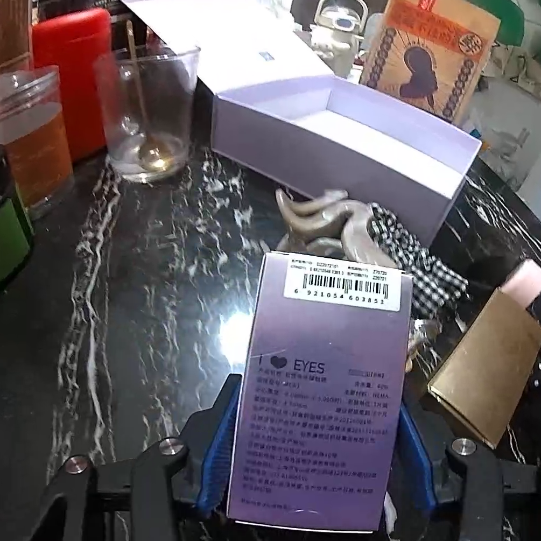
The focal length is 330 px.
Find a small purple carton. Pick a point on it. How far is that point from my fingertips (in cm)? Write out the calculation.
Where the fingertips would meet: at (312, 383), depth ≈ 13.1 cm
Small purple carton: at (328, 342), depth ≈ 10.0 cm
Forward = object depth - fingertip depth = 10.0 - 13.1 = -3.1 cm
Right of the fingertips ≈ 0.5 cm
Down from the fingertips ≈ -2.1 cm
Straight-line distance = √(forward² + right² + down²) = √((-3.1)² + 0.5² + (-2.1)²) = 3.8 cm
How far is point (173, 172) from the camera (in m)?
0.253
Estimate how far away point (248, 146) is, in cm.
27.0
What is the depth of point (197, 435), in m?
0.082
